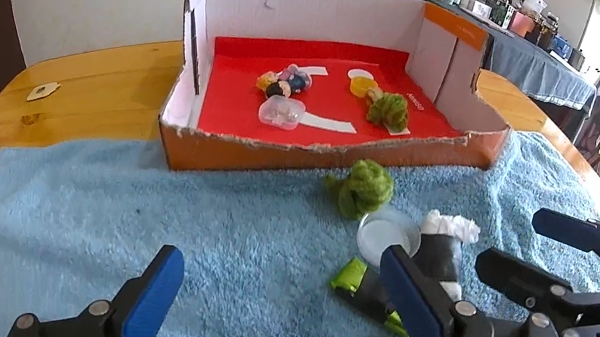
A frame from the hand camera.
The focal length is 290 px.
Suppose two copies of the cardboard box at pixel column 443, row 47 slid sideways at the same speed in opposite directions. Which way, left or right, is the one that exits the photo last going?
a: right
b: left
b
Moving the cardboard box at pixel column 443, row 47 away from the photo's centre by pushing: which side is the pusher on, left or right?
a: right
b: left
b
